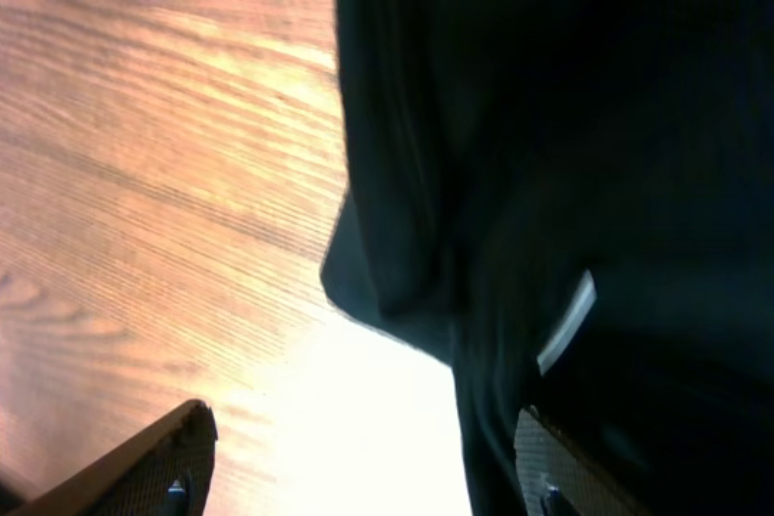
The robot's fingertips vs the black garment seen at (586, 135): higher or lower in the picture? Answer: lower
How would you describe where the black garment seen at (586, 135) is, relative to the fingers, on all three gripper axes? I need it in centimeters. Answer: right: 7.1; up: 4.4; forward: 8.1
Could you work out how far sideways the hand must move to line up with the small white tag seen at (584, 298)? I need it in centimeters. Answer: right: 7.6
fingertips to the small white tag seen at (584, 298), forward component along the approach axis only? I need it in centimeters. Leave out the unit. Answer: 6.8
